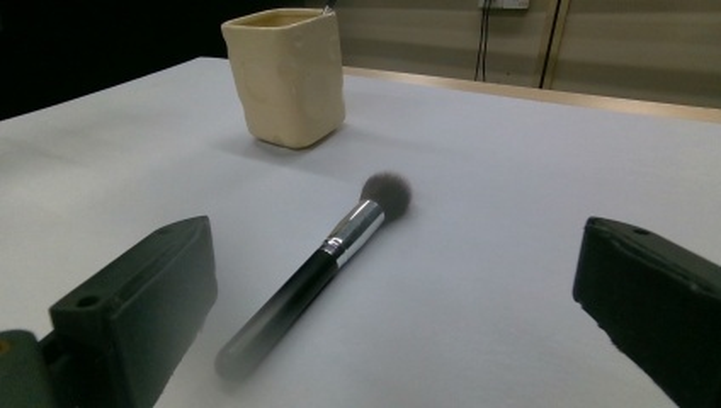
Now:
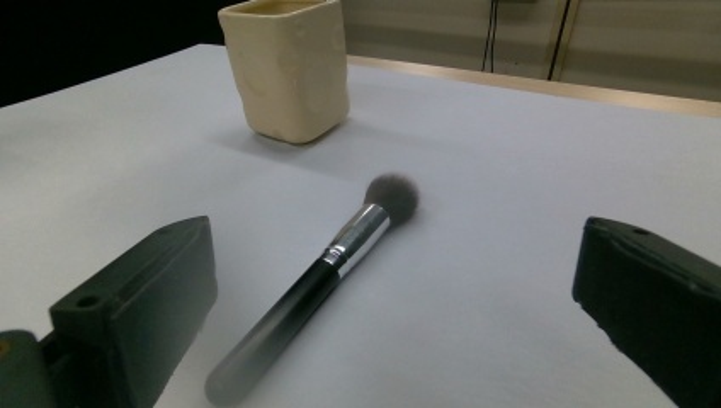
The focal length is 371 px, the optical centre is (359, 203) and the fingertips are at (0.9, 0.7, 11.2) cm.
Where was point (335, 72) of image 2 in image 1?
[332, 80]
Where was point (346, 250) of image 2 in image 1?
[343, 242]
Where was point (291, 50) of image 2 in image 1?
[290, 60]
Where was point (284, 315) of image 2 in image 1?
[286, 300]
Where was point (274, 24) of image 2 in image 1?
[274, 36]
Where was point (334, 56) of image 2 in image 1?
[330, 66]
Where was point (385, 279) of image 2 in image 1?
[380, 269]
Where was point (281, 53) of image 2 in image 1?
[281, 63]
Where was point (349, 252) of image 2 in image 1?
[346, 244]
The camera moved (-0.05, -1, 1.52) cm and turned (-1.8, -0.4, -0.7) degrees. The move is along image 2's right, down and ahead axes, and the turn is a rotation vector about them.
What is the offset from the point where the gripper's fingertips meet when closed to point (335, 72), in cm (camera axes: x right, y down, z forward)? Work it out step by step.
Same point in image 1: (332, 80)
Lens distortion: small
Corrected for the turn = (332, 80) rotated by (1.8, 0.4, 0.7) degrees = (336, 67)
Parallax in y = 67 - 72 = -5 px, too small to triangulate
Depth ≈ 31.9 cm
Right of the camera = (x - centre x) * depth / focal length = (335 - 359) * 31.9 / 371 = -2.1 cm
Down from the camera = (y - centre y) * depth / focal length = (72 - 203) * 31.9 / 371 = -11.3 cm
From the fingertips = (right, down, depth) - fingertips = (-2.1, -11.3, 31.9) - (0.9, 0.7, 11.2) = (-3.0, -12.0, 20.7) cm
Between the fingers? no
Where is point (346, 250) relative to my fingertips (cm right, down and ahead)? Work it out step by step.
Same point in image 1: (343, 242)
Lens distortion: small
Corrected for the turn = (343, 242) rotated by (1.8, 0.4, 0.7) degrees = (345, 230)
Parallax in y = 230 - 250 = -20 px
Pixels from centre = 230 - 203 = 27 px
Depth = (focal length * move down - pixels from centre * move ahead) / parallax = (371 * (-1) - 27 * 1.52) / (-20) = (-371 - 41.04) / (-20) = -412.04 / (-20) = 20.6 cm
Right of the camera = (x - centre x) * depth / focal length = (346 - 359) * 20.6 / 371 = -0.7 cm
Down from the camera = (y - centre y) * depth / focal length = (250 - 203) * 20.6 / 371 = 2.6 cm
From the fingertips = (right, down, depth) - fingertips = (-0.7, 2.6, 20.6) - (0.9, 0.7, 11.2) = (-1.6, 1.9, 9.4) cm
Between the fingers? no
